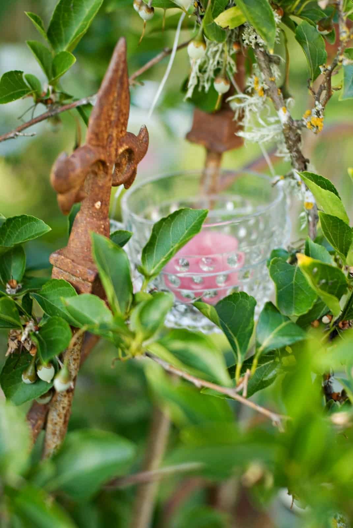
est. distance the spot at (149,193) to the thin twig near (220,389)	21.2 centimetres
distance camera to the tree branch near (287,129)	33.6 centimetres
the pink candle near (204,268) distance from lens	37.3 centimetres
